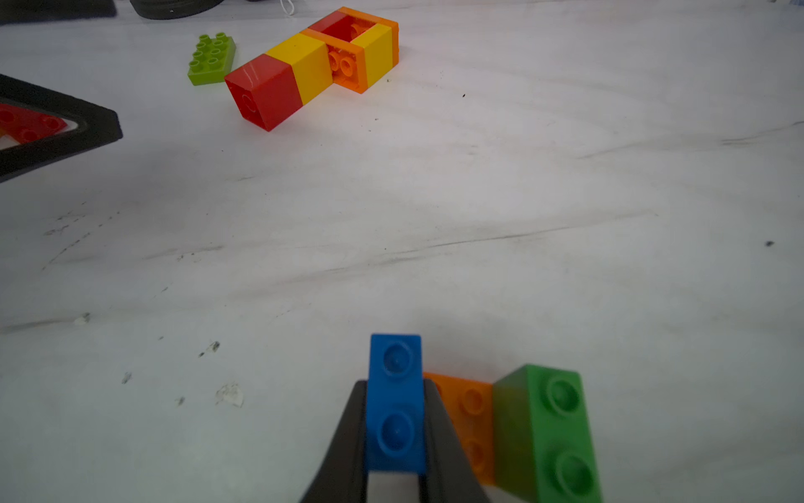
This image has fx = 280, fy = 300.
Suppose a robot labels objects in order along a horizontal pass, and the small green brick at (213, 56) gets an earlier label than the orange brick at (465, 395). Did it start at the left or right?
left

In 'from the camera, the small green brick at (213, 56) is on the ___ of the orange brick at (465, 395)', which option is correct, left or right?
left

